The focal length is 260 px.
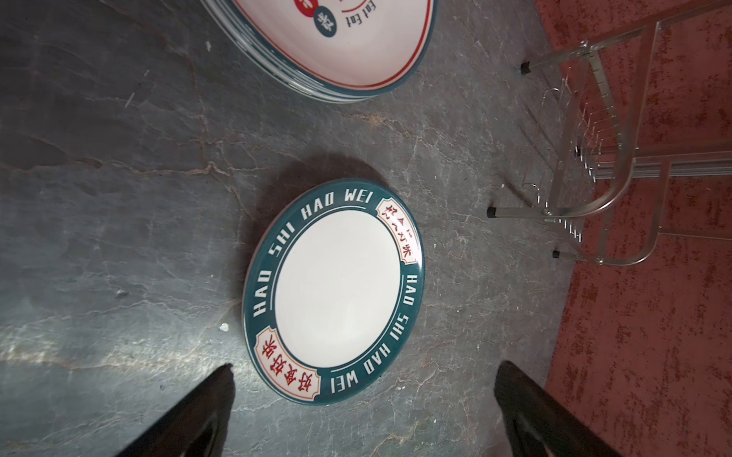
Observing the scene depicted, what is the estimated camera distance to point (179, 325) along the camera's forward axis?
0.181 meters

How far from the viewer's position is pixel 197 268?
18.4 cm

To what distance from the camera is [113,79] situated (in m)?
0.149

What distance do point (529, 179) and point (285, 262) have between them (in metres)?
0.472

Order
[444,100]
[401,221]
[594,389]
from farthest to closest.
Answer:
[594,389]
[444,100]
[401,221]

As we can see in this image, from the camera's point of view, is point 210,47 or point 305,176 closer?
point 210,47

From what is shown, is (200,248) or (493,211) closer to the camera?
(200,248)

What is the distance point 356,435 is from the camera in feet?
0.954

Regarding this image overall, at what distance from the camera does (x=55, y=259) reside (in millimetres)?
142

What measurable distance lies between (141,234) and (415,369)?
31.6 cm

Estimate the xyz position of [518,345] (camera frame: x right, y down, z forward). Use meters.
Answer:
(0.305, 0.219, 0.531)

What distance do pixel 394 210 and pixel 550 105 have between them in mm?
463

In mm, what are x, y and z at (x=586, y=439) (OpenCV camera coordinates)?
(52, 46, 62)

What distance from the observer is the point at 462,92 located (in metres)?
0.342

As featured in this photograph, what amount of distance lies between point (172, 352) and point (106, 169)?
115 mm

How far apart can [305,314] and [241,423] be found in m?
0.093

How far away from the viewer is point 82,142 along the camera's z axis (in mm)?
144

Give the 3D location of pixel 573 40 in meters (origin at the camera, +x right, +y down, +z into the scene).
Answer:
(0.389, -0.330, 0.495)

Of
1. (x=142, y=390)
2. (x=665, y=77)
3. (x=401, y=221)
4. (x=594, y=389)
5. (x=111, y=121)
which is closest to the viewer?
(x=111, y=121)

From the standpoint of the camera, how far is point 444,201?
342 mm

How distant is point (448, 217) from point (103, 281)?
1.084 feet

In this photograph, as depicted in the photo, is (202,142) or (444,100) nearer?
(202,142)

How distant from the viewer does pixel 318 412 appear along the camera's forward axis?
0.847 ft
